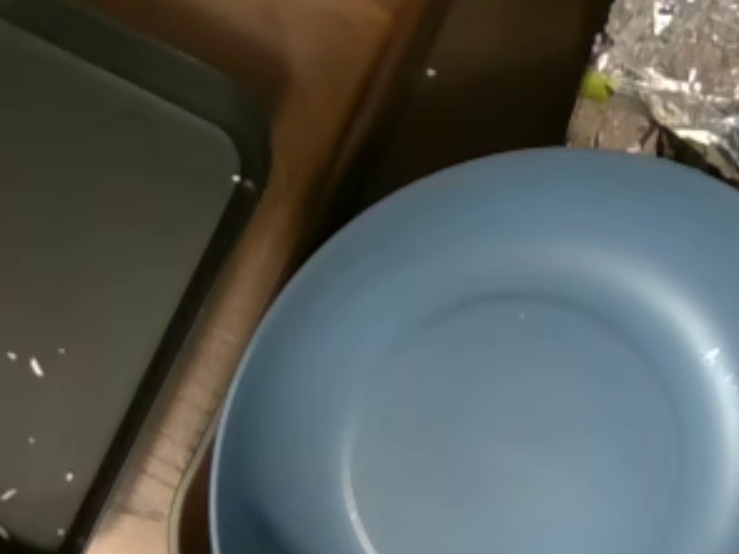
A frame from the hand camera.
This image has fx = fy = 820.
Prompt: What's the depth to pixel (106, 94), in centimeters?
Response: 26.7 cm

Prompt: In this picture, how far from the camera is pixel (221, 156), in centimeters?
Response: 27.2 cm

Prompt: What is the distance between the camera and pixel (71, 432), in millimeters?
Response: 266 mm

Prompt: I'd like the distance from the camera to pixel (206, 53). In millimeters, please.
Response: 273 mm

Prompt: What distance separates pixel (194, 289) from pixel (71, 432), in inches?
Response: 2.6 in

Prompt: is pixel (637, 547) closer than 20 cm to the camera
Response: no

